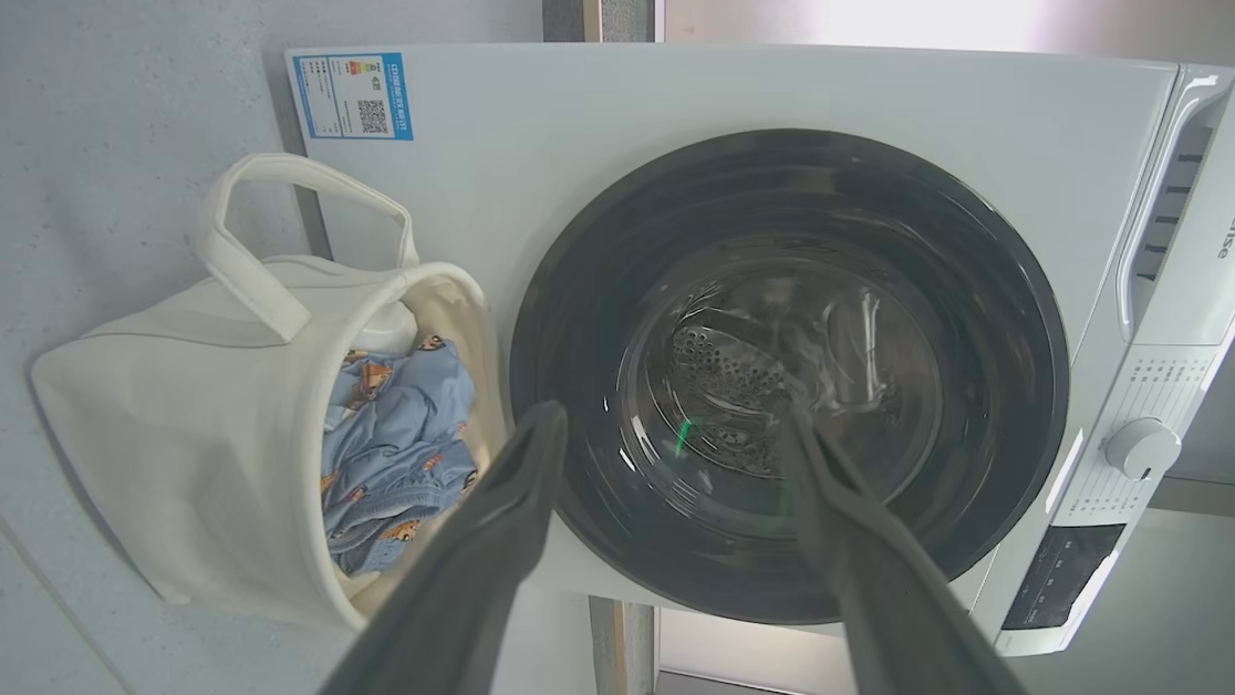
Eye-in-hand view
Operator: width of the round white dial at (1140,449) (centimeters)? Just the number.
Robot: 5.3
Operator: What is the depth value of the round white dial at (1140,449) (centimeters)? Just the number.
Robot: 46.7
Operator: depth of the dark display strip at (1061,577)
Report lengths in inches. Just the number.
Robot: 22.2
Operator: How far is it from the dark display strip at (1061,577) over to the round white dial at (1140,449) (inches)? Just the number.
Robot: 7.0
